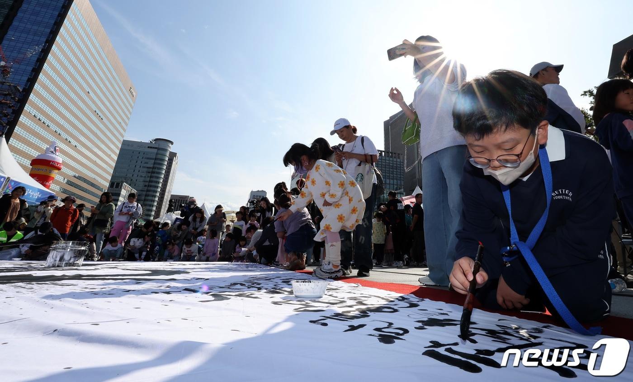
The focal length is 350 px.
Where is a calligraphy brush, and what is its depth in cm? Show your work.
Position in the image: (471, 296)
Endpoints: (462, 337), (479, 242)
Span in the image = √((479 - 462)² + (337 - 242)²) = 97 px
Actual span ≈ 20.1 cm
Distance = focal length · actual span / span in the image = 350 · 20.1 / 97 = 72.5 cm
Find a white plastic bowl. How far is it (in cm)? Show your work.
Position in the image: (309, 288)
Endpoints: (292, 288), (327, 288)
Span in the image = 327 - 292 = 35 px
Actual span ≈ 12.2 cm
Distance = focal length · actual span / span in the image = 350 · 12.2 / 35 = 122.0 cm
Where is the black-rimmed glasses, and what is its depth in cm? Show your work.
Position in the image: (499, 158)
Endpoints: (471, 164), (522, 153)
Span in the image = √((522 - 471)² + (164 - 153)²) = 52 px
Actual span ≈ 12.2 cm
Distance = focal length · actual span / span in the image = 350 · 12.2 / 52 = 82.1 cm
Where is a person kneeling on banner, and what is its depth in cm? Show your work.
Position in the image: (539, 205)
Endpoints: (493, 72), (575, 330)
Span in the image = √((575 - 493)² + (330 - 72)²) = 271 px
Actual span ≈ 70.0 cm
Distance = focal length · actual span / span in the image = 350 · 70.0 / 271 = 90.4 cm
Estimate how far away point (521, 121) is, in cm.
81.2
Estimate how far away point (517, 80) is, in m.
0.85
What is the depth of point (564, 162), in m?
0.90
